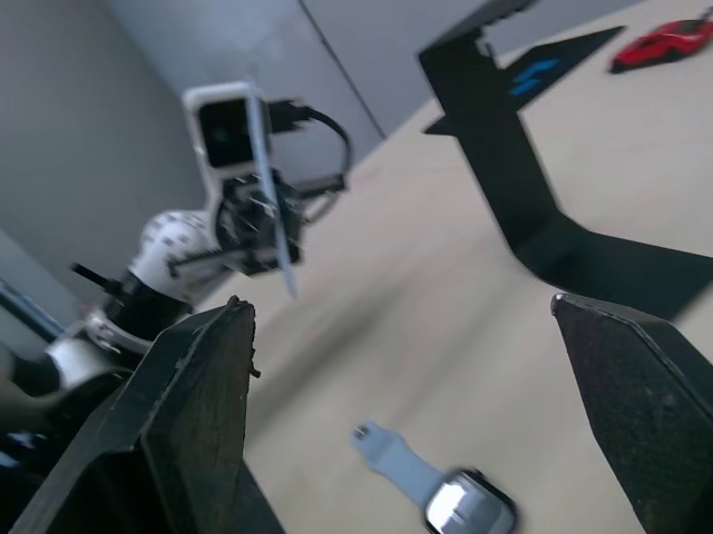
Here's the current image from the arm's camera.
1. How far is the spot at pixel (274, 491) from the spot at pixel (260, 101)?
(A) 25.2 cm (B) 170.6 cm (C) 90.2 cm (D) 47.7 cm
(A)
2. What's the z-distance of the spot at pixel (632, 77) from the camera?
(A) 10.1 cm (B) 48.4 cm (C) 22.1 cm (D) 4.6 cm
(B)
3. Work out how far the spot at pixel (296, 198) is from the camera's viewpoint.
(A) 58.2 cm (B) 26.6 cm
(B)
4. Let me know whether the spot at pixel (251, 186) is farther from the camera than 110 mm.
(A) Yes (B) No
(A)
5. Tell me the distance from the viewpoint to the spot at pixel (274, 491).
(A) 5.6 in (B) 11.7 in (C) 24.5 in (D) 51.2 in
(B)
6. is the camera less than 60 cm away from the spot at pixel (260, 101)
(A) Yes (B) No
(A)
